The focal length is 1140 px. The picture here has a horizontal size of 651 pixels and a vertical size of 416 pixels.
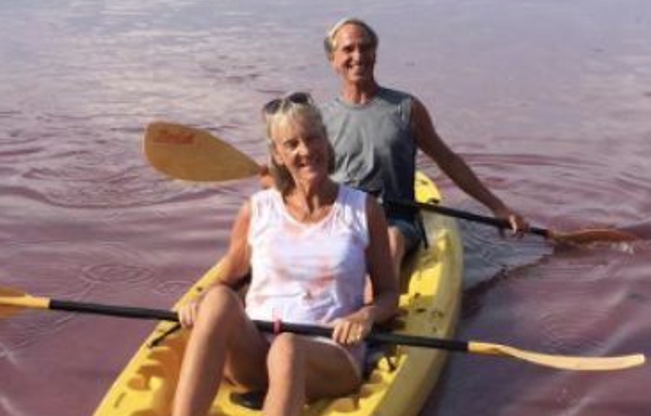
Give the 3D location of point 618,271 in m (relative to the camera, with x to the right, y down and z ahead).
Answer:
(1.78, 0.38, 6.88)

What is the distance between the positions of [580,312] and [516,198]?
201 centimetres

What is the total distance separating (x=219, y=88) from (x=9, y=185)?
3298mm

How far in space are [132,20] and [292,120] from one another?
431 inches

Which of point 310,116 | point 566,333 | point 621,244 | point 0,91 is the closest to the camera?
point 310,116

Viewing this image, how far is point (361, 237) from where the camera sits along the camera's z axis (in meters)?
4.57

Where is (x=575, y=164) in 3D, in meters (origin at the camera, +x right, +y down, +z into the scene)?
(1.96, -0.34, 8.90)

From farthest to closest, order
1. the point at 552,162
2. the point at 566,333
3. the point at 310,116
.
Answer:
1. the point at 552,162
2. the point at 566,333
3. the point at 310,116

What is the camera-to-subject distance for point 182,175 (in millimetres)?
6649

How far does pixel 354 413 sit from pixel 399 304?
1.09 m

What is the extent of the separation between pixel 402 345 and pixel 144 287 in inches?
86.9

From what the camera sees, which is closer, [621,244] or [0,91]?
[621,244]

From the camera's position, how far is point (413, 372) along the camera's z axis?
4.74 meters

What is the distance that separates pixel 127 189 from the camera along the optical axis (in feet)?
26.8

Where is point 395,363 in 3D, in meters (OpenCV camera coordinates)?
(0.29, 0.64, 4.68)

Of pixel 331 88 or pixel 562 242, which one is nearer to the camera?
pixel 562 242

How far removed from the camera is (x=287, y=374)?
4.12 m

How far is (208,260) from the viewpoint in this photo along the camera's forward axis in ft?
22.8

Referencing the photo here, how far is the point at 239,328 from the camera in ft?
13.9

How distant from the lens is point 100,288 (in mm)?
6526

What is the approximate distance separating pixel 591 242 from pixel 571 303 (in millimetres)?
911

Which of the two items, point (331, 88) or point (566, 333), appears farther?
point (331, 88)

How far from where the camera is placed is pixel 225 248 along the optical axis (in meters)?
7.15
